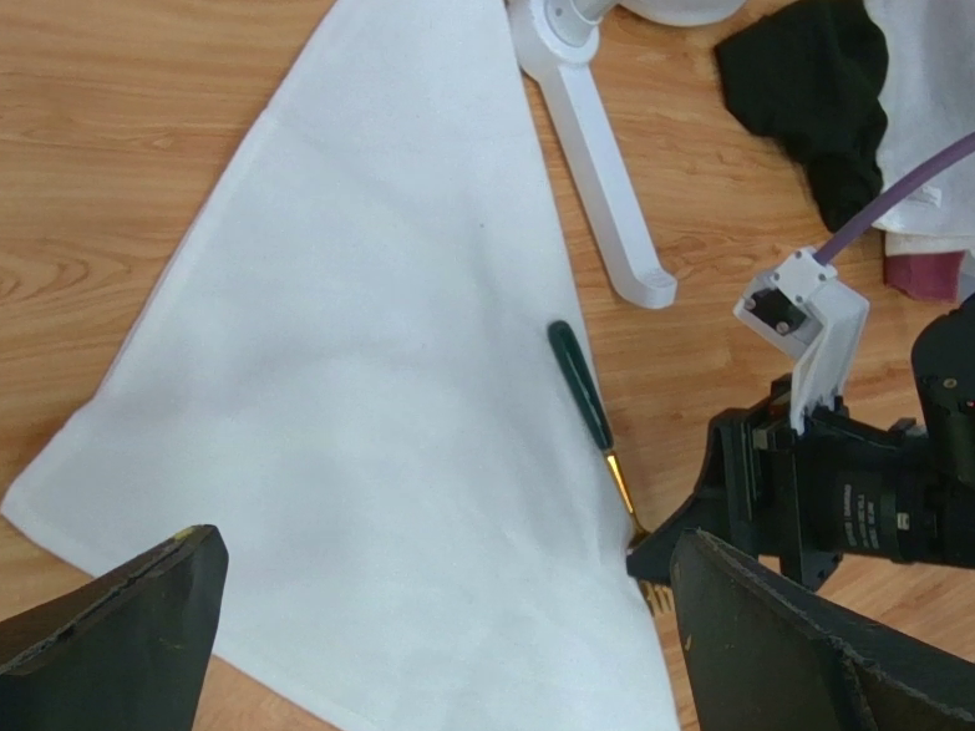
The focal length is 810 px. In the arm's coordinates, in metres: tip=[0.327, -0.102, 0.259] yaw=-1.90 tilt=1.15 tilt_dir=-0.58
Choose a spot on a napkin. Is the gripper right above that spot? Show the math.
Napkin: at (447, 551)
Where the gripper would land: (174, 588)
Offset right in the picture ≈ 0.141 m
Offset up in the picture ≈ 0.025 m
Picture right, in the arm's axes = (cos(yaw), sin(yaw)) = (cos(-1.90), sin(-1.90)) = (-0.323, -0.946)
Picture up, in the arm's axes = (-sin(yaw), cos(yaw)) = (0.946, -0.323)
Move = offset right · picture right + offset up · picture up = 0.141 · (-0.323, -0.946) + 0.025 · (0.946, -0.323) = (-0.022, -0.141) m
New position = tip + move = (0.327, -0.102) + (-0.022, -0.141) = (0.305, -0.243) m
Distance to move = √((-0.022)² + (-0.141)²) = 0.143 m
Lined up (within 0.02 m)? 0.143 ≥ 0.02, so no
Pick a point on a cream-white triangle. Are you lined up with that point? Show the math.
Cream-white triangle: at (391, 401)
Where the gripper would land: (174, 588)
Offset right in the picture ≈ 0.104 m
Offset up in the picture ≈ 0.102 m
Picture right, in the arm's axes = (cos(yaw), sin(yaw)) = (cos(-1.90), sin(-1.90)) = (-0.323, -0.946)
Picture up, in the arm's axes = (-sin(yaw), cos(yaw)) = (0.946, -0.323)
Move = offset right · picture right + offset up · picture up = 0.104 · (-0.323, -0.946) + 0.102 · (0.946, -0.323) = (0.063, -0.131) m
New position = tip + move = (0.327, -0.102) + (0.063, -0.131) = (0.390, -0.233) m
Distance to move = √(0.063² + (-0.131)²) = 0.145 m
Lined up (within 0.02 m)? 0.145 ≥ 0.02, so no
